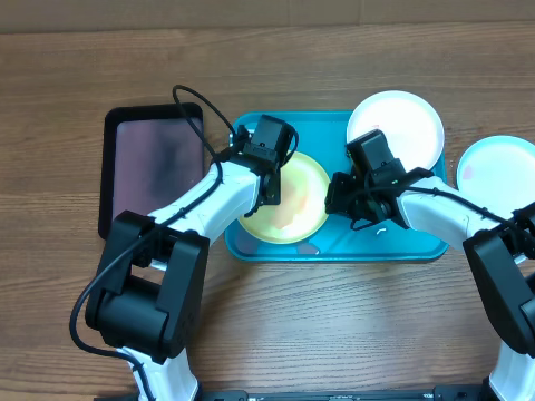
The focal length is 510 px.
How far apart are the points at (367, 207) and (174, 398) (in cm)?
39.0
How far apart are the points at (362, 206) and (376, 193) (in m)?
0.076
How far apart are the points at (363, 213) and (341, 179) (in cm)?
6.7
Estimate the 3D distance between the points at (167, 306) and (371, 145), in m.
0.388
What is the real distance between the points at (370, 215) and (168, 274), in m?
0.462
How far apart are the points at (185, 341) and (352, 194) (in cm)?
40.2
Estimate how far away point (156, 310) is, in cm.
47.9
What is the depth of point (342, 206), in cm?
84.5
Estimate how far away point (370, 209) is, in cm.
80.6
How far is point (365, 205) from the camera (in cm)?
80.6
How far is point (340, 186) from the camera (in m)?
0.846
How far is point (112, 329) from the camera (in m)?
0.484
